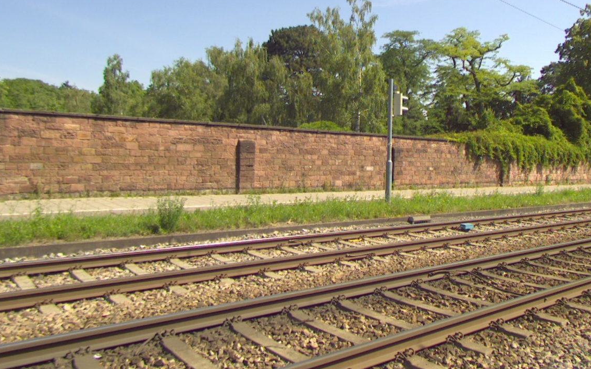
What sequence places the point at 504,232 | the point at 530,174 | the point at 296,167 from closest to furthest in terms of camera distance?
the point at 504,232 < the point at 296,167 < the point at 530,174

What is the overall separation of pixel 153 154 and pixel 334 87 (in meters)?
25.2

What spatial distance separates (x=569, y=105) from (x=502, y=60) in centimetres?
1498

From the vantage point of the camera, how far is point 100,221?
8776 millimetres

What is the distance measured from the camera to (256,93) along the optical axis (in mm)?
47637

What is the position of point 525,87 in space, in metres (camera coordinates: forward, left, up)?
(47.99, -22.04, 8.94)

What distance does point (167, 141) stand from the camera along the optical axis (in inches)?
577

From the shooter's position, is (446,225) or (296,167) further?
(296,167)

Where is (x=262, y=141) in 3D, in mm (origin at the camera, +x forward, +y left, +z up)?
(16497, 1010, 1332)

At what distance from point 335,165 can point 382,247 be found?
10.3 metres

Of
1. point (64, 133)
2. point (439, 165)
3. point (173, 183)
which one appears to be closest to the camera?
point (64, 133)

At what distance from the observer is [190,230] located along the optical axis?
896cm

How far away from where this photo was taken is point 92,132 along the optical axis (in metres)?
13.5

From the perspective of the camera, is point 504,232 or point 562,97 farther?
point 562,97

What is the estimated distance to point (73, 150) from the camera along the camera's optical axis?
13.3m

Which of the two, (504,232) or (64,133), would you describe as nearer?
(504,232)

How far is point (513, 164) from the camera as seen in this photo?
25.2 meters

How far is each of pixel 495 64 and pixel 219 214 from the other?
40690 millimetres

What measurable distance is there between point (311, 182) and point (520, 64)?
3265 centimetres

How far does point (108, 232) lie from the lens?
8237 millimetres

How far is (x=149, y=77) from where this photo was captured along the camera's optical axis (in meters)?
68.6

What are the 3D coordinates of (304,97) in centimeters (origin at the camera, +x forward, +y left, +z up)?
(4561, -83, 746)

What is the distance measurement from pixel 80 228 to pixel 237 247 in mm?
2388
